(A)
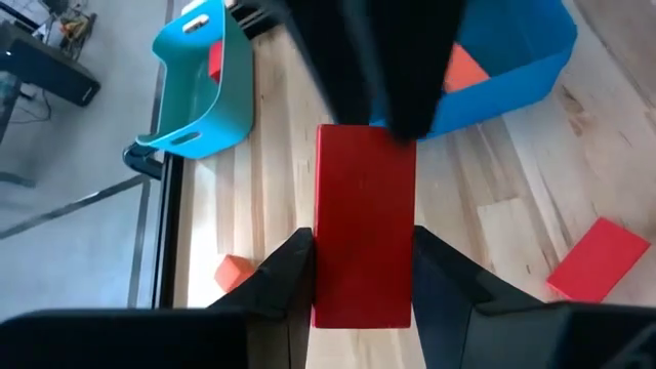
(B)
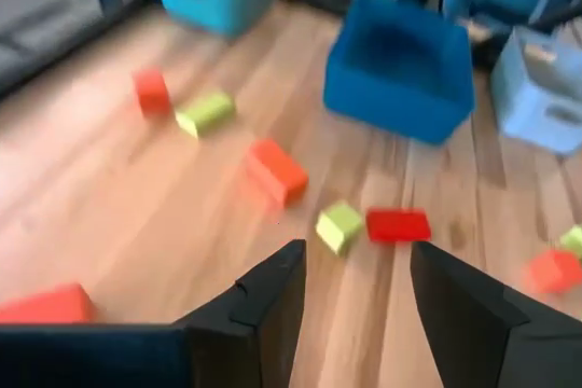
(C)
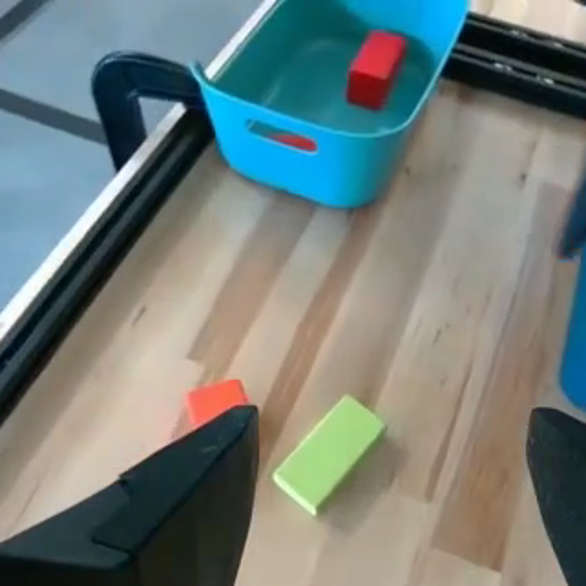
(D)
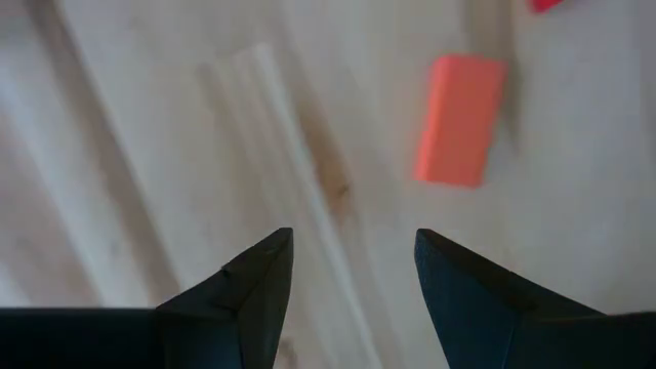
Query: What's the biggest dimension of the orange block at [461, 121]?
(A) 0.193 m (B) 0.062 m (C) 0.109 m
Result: (B)
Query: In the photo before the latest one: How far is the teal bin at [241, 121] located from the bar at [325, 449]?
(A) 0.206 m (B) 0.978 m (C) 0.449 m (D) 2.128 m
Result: (A)
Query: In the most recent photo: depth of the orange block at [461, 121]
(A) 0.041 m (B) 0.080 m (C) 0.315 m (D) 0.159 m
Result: (D)
